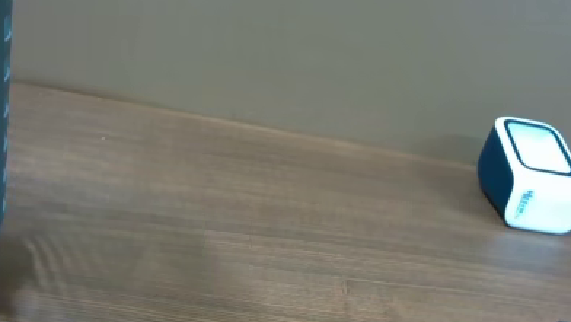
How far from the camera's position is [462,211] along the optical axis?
1.717 ft

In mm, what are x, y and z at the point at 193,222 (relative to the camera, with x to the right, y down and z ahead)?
(-81, 54, 419)

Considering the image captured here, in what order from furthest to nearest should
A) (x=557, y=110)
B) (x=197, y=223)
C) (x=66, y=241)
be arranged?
(x=557, y=110) → (x=197, y=223) → (x=66, y=241)

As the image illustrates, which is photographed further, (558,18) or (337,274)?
(558,18)

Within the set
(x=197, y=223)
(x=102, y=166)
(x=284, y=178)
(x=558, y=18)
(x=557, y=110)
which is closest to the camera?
(x=197, y=223)

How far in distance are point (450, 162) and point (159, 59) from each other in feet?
1.334

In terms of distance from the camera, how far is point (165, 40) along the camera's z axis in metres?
0.587

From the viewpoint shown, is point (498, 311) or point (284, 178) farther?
point (284, 178)

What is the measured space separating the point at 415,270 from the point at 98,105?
42.9cm

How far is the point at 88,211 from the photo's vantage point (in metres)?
0.405

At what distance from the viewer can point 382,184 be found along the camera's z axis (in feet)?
1.804

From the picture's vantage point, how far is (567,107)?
61.3 cm

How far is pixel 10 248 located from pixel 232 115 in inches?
13.13

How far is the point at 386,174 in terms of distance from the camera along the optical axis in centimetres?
57.5

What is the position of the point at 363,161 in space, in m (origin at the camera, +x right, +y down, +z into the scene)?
(0.099, 0.000, 0.597)

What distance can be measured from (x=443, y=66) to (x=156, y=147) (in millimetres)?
361

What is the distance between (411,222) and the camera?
1.591 ft

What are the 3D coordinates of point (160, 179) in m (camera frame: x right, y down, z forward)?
(-0.123, 0.019, 0.471)

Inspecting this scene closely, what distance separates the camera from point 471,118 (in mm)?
623

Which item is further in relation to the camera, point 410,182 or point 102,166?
point 410,182

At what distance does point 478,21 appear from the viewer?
56.6cm

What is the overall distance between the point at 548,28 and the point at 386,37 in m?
0.195

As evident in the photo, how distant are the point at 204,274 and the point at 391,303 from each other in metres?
0.149
